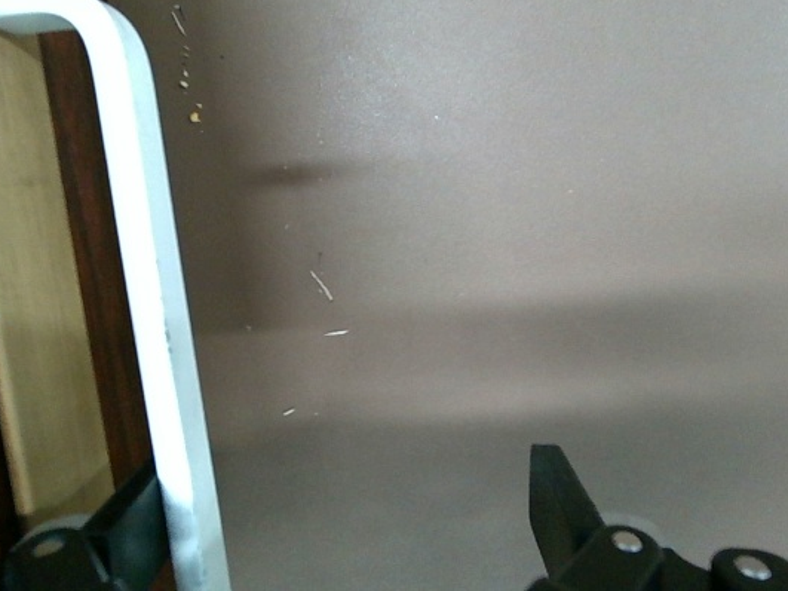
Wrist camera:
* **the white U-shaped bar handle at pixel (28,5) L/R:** left
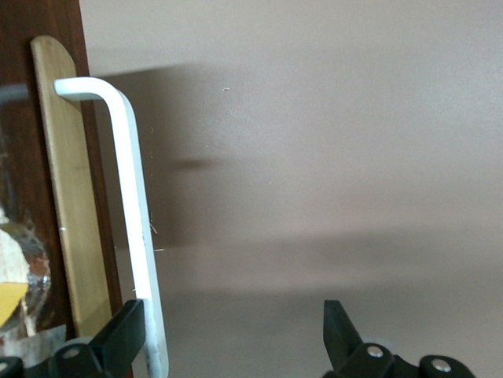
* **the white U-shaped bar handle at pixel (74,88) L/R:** left
